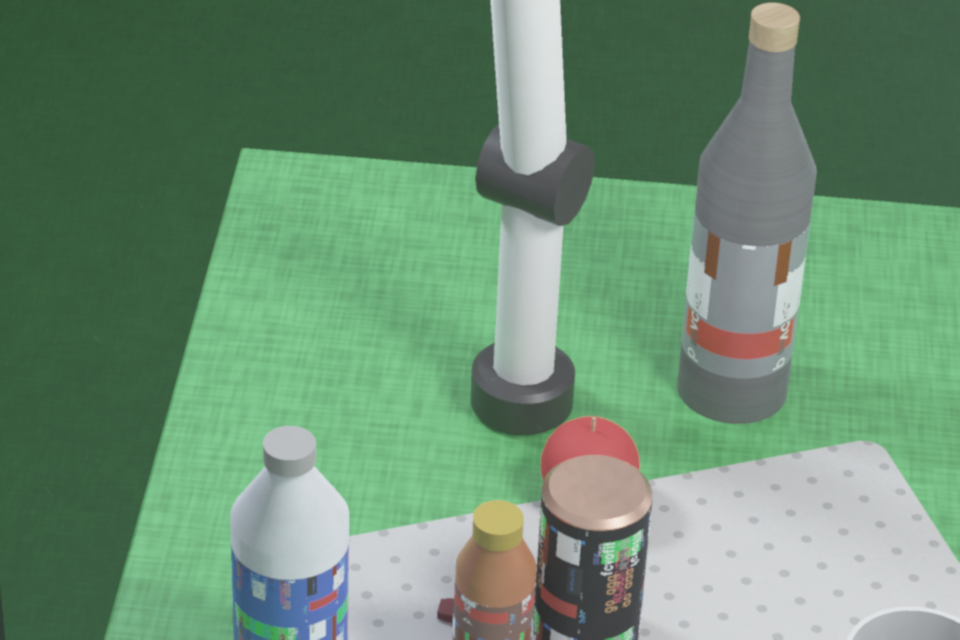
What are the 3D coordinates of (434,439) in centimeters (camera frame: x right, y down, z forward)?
(-3.0, 8.0, 192.4)

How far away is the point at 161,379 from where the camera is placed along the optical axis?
3.236m

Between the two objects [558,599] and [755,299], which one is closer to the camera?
[558,599]

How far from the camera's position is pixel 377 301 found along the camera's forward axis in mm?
2040

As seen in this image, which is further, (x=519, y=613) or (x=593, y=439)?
(x=593, y=439)

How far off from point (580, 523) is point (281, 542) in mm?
178

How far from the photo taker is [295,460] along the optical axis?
1.624 m

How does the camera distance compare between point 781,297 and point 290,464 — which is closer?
point 290,464

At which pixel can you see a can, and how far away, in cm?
(592, 550), 169.4 cm

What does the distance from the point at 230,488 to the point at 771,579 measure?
356 mm

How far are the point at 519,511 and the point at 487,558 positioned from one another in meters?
0.033

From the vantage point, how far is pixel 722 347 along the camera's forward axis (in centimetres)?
191.0

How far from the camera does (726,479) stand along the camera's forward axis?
1.902 metres

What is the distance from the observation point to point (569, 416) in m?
1.948

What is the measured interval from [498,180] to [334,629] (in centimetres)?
31.3

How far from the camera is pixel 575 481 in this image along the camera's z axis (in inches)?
67.31

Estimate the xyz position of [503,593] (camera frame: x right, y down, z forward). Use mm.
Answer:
(14, 160, 1687)

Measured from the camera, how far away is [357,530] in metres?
1.851
